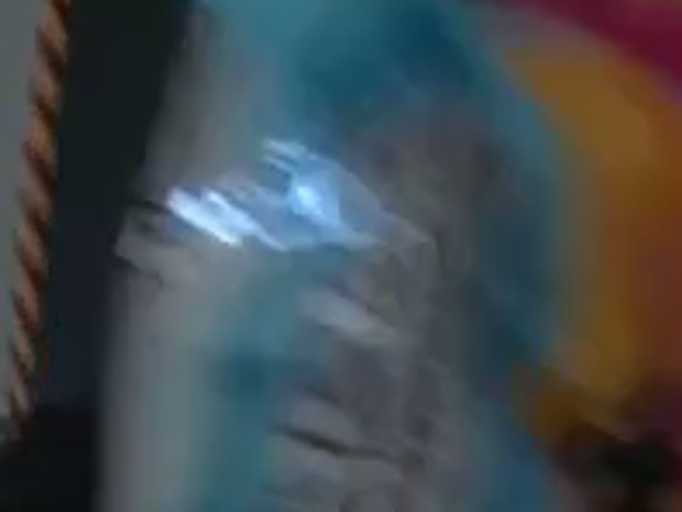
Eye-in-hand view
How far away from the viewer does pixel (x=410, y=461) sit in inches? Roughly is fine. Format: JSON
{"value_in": 3}
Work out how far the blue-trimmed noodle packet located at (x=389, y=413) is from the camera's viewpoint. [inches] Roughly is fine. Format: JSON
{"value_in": 3}
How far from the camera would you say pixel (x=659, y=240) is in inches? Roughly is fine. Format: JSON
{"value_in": 3}
